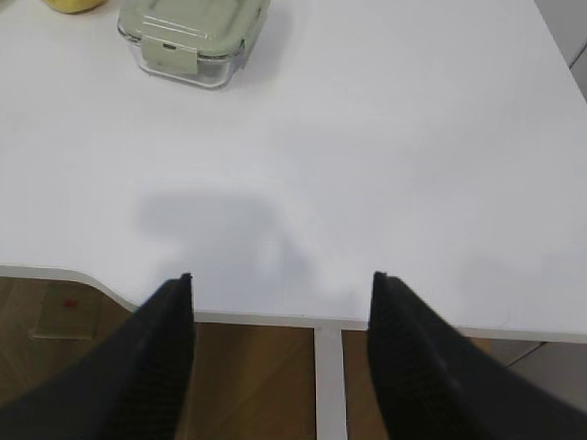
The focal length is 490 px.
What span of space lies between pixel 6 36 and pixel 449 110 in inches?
15.98

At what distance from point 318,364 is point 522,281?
2.837 ft

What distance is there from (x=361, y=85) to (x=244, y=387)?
0.84 m

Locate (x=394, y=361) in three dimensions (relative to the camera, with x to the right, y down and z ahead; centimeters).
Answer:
(2.1, 2.9, 10.2)

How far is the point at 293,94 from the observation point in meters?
0.45

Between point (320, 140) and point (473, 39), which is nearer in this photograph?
point (320, 140)

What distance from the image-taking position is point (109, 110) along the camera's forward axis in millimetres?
403

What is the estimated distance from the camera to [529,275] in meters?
0.37

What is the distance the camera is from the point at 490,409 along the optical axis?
6.9cm

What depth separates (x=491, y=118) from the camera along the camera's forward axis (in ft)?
1.52

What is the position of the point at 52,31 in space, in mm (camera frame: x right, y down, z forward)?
(-220, -172, 446)

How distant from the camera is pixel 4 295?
1.14 metres

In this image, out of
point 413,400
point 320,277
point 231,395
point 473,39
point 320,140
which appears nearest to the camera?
point 413,400

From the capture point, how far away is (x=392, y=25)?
0.53 metres

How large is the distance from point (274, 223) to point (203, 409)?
0.84 m

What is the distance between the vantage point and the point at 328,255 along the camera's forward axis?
35.4 cm

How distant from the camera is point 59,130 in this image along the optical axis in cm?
38.4

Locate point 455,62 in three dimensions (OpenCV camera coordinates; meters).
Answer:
(0.165, -0.161, 0.505)

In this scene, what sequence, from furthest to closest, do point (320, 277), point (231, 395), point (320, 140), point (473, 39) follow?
point (231, 395)
point (473, 39)
point (320, 140)
point (320, 277)

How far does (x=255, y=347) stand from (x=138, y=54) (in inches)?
34.60

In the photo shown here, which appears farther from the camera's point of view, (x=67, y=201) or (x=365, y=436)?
(x=365, y=436)

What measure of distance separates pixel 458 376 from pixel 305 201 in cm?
30.3

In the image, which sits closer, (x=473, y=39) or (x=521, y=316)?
(x=521, y=316)
